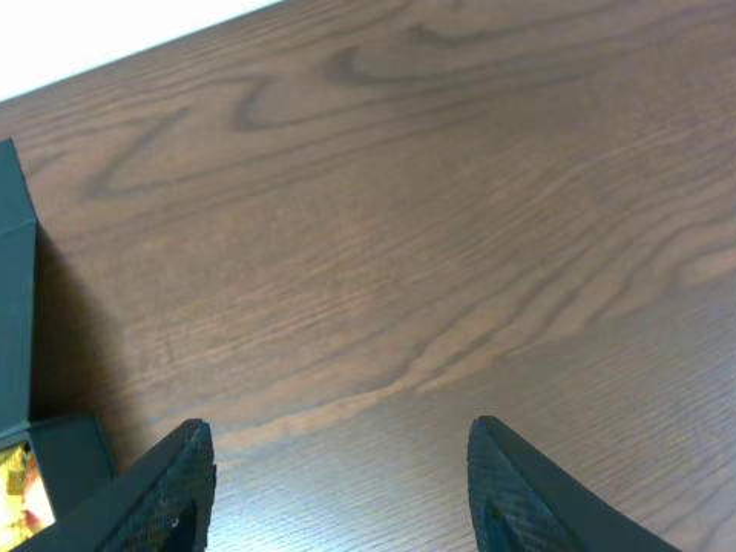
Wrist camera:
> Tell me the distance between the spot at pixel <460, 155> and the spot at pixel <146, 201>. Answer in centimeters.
I'd say 26.2 cm.
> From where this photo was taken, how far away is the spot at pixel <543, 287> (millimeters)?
402 mm from the camera.
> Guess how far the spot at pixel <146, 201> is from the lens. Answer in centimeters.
The spot at pixel <146, 201> sits about 39.8 cm away.
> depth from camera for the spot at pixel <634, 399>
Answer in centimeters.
Close to 39.2 cm.
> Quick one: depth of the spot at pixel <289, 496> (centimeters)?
I'd estimate 37.0 cm.
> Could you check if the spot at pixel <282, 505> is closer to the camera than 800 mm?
yes
